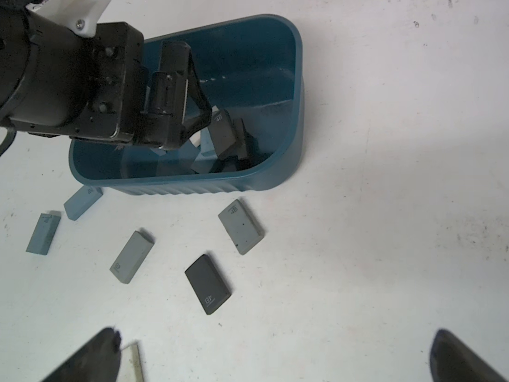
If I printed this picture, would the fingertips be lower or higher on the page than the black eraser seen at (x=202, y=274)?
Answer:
lower
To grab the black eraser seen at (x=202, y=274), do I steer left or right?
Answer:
left
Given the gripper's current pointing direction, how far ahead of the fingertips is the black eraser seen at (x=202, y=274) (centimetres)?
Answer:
about 15.5 centimetres
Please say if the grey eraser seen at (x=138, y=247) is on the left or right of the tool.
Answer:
left
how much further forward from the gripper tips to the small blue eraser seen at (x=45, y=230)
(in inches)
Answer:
about 9.4 inches
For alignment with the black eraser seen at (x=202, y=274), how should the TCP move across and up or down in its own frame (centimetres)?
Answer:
left by 6.3 centimetres and down by 12.2 centimetres
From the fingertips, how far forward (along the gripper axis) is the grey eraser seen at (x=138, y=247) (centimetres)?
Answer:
about 19.2 centimetres
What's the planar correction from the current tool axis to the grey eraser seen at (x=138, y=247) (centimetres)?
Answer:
left by 13.8 centimetres and down by 12.4 centimetres
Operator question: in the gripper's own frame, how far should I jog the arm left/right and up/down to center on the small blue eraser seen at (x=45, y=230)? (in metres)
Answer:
left by 0.270 metres and down by 0.139 metres
